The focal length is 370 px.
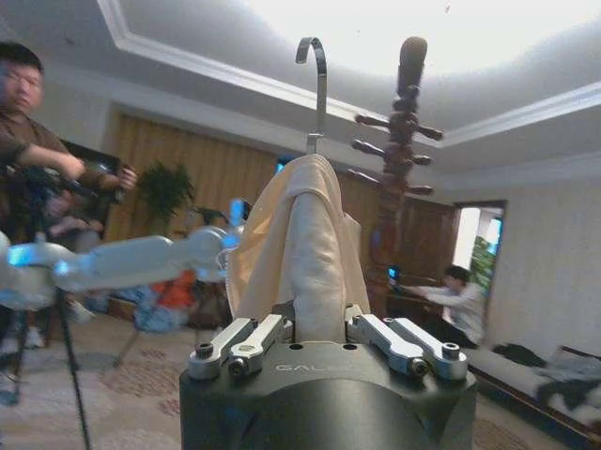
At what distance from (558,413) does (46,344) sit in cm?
376.2

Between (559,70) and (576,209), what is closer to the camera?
(559,70)

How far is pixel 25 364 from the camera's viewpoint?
2314 millimetres

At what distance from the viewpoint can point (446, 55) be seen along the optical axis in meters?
2.584

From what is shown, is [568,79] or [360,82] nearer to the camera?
[568,79]

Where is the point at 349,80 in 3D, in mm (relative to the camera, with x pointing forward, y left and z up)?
(3235, -476, 1299)

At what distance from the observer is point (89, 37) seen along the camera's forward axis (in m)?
3.084

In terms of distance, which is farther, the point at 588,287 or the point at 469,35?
the point at 588,287

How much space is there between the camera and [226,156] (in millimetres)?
4904

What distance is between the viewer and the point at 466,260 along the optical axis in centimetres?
494.7

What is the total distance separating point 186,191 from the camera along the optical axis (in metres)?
4.578

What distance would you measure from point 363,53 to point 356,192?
3031mm

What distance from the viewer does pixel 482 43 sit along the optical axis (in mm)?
2387

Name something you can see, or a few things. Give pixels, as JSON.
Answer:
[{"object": "clothes hanger", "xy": [321, 83]}]

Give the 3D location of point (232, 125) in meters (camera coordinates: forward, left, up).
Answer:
(4.402, 0.760, 1.223)

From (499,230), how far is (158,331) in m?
4.048

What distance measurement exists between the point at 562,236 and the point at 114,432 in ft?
13.737

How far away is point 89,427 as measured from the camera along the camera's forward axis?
181.3cm
